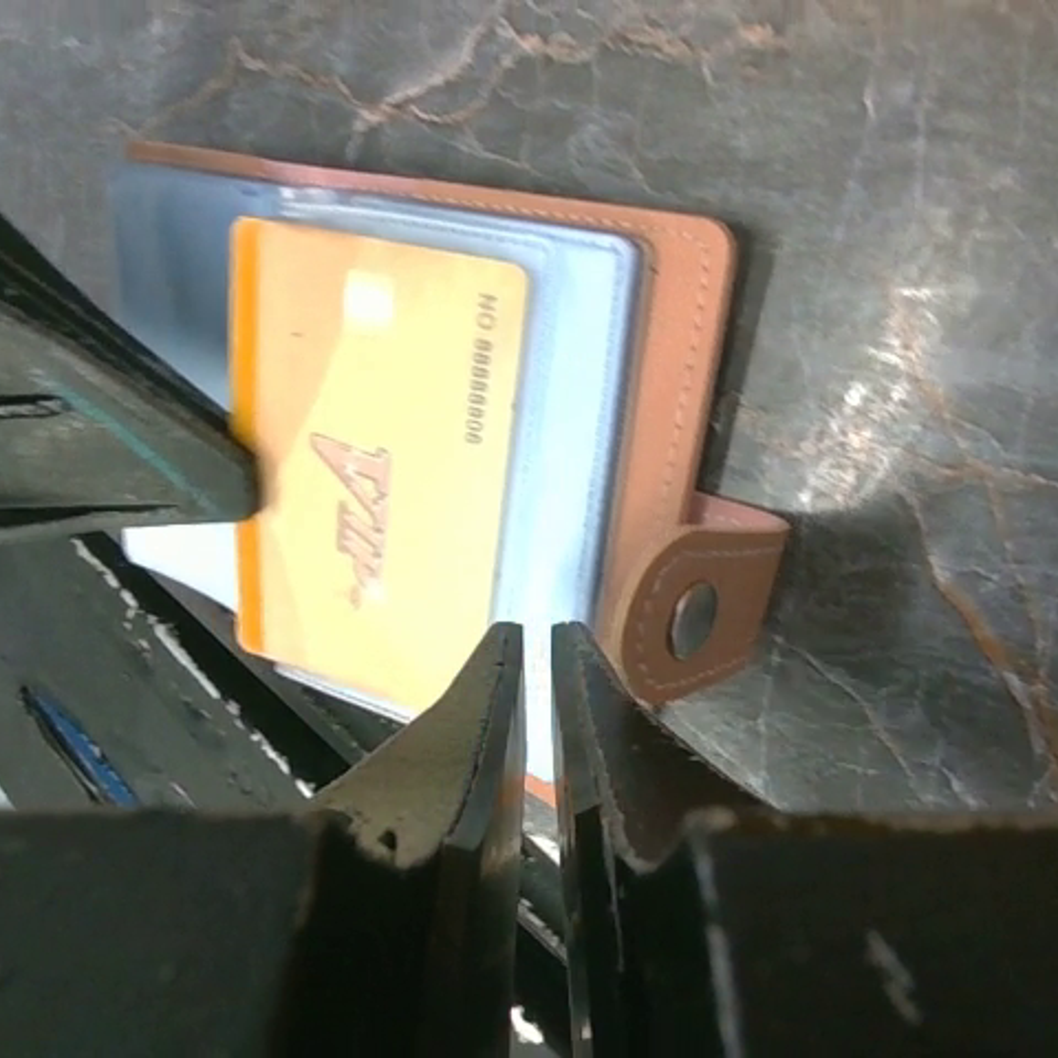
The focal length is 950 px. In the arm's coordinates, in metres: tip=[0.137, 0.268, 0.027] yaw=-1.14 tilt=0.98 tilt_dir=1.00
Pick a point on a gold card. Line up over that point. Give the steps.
Gold card: at (378, 325)
Where the gripper would land: (607, 622)
Offset right in the image ≈ -0.030 m
Offset up in the image ≈ 0.050 m
Image right, in the arm's axes = (cos(yaw), sin(yaw)) = (cos(-1.14), sin(-1.14)) = (0.418, -0.909)
Image up, in the arm's axes = (-sin(yaw), cos(yaw)) = (0.909, 0.418)
Move = offset right * image right + offset up * image up = -0.030 * (0.418, -0.909) + 0.050 * (0.909, 0.418) = (0.033, 0.048) m
Goal = tip + move = (0.137, 0.268) + (0.033, 0.048) = (0.170, 0.316) m
Length of the move = sqrt(0.033^2 + 0.048^2) = 0.058 m
Already lined up (within 0.02 m)? 0.058 >= 0.02, so no
